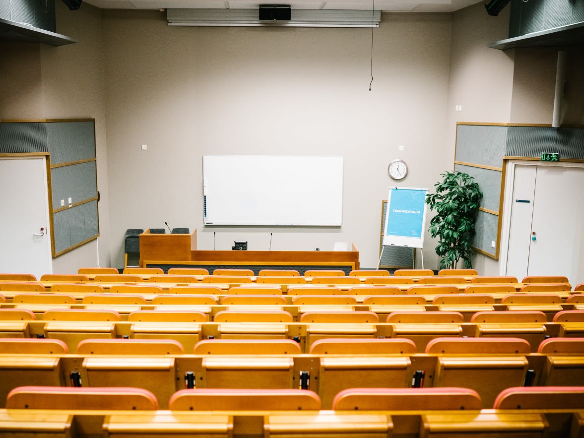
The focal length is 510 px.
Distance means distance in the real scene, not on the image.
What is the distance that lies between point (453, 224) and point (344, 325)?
6.15 meters

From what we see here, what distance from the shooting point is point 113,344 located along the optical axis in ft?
10.4

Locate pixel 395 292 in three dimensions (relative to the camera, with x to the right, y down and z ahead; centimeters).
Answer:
(108, 77, 536)

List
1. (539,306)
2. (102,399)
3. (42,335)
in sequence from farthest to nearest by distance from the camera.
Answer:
(539,306) > (42,335) > (102,399)

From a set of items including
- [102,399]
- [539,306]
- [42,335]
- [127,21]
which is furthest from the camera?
[127,21]

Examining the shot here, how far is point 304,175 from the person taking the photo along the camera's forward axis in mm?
10606

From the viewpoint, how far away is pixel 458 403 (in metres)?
2.34

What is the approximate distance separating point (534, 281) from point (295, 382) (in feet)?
15.7

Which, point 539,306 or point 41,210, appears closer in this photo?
point 539,306

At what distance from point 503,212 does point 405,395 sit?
7192 mm

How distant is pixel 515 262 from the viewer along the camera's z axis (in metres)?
8.75

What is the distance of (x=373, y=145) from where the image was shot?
10.6 metres

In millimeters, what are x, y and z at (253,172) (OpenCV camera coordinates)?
(-803, -960, 10556)

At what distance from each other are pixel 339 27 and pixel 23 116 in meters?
6.09

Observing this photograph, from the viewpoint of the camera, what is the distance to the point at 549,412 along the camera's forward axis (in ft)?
7.66

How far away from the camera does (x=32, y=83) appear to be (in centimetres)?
795

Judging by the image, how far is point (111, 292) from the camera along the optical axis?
5455mm

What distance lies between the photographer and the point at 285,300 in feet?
15.7

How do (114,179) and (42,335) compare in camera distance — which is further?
(114,179)

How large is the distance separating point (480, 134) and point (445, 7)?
8.37ft

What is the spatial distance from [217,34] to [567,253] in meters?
7.49

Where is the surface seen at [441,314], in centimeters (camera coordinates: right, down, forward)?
(120, 77, 411)

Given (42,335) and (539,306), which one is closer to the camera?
(42,335)
